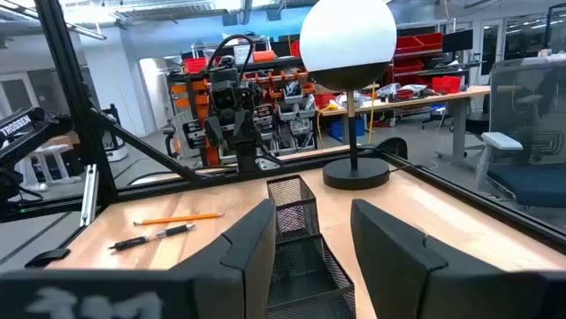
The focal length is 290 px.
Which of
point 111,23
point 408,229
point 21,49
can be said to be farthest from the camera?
point 111,23

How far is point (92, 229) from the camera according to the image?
58.4 centimetres

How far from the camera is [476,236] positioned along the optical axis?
404 mm

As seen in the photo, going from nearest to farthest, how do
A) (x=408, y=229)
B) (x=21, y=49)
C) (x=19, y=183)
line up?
(x=408, y=229) → (x=19, y=183) → (x=21, y=49)

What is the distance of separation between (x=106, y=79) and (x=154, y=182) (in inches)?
202.62

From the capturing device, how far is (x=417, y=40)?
4.540m

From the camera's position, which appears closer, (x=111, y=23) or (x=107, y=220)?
(x=107, y=220)

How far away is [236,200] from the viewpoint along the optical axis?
642 millimetres

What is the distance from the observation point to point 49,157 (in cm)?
410.6

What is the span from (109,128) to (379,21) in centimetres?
63.9

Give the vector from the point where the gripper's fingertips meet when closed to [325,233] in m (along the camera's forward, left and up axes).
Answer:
(0.357, -0.057, -0.099)

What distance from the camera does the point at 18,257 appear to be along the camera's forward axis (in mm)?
2272

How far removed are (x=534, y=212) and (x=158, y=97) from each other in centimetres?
546.5

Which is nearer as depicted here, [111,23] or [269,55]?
[269,55]

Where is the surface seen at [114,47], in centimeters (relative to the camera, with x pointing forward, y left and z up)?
(486.5, 292.2, 196.1)

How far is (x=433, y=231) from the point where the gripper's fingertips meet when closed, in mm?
397

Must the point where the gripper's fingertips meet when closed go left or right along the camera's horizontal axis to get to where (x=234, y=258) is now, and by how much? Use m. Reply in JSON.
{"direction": "left", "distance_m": 0.021}

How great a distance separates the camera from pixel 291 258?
381mm

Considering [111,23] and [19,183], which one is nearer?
[19,183]

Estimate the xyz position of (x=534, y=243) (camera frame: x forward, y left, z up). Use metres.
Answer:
(0.373, -0.332, -0.108)

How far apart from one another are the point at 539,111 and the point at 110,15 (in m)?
5.645

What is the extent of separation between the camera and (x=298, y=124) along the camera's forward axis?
236.3cm

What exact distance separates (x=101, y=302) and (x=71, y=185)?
4.952 m

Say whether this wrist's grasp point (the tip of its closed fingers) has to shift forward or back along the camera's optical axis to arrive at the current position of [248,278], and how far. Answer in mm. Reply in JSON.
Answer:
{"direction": "back", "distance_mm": 47}

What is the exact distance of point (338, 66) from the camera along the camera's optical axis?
1.777 feet

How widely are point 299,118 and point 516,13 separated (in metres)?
4.940

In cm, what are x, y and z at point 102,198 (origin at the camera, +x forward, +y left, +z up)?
(70.8, 45.6, -9.4)
